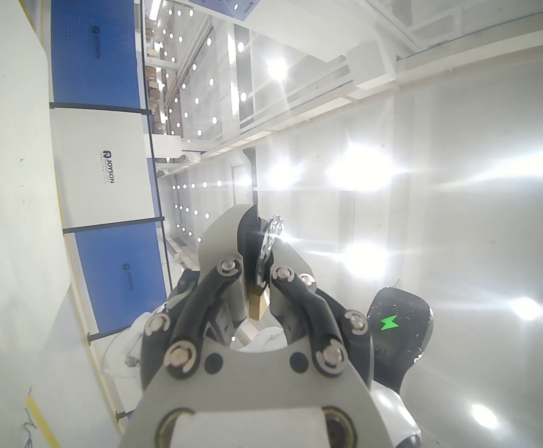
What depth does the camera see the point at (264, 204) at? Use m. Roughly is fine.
~6.39 metres
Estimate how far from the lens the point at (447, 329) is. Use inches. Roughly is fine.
~128 inches
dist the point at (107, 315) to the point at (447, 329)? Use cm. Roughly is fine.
~536 centimetres
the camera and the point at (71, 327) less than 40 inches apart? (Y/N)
N
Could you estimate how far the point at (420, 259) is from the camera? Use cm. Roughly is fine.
~350 centimetres
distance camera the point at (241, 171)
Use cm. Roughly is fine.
~700 centimetres
